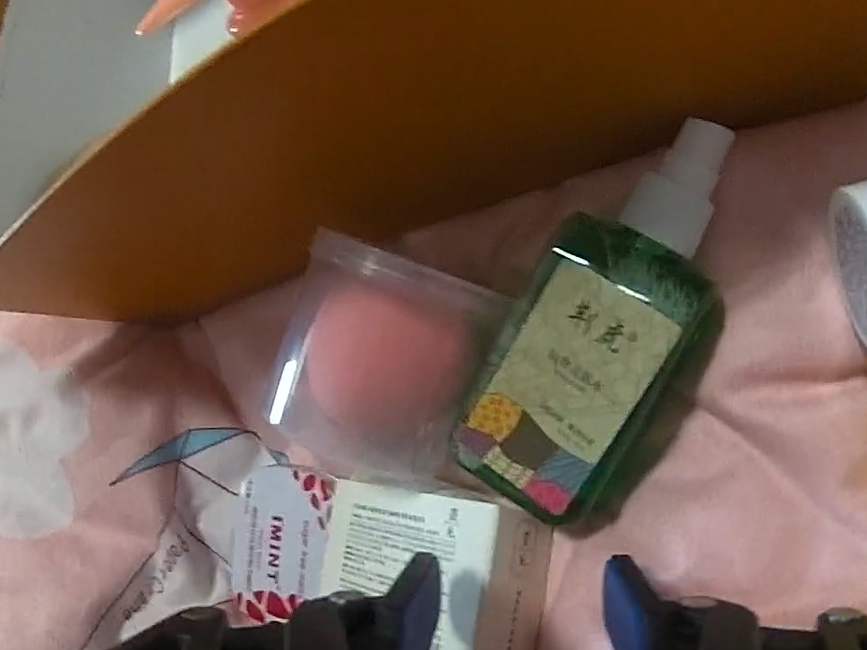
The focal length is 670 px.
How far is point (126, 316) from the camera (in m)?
0.238
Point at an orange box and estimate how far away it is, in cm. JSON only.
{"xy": [498, 33], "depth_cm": 12.1}
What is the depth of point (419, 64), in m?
0.128
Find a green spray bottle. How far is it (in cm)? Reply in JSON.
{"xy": [588, 355], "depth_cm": 16.3}
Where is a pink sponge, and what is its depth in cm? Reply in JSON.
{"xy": [373, 364], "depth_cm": 17.4}
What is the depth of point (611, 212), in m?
0.182
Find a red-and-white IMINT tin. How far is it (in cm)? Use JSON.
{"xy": [283, 552], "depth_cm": 22.6}
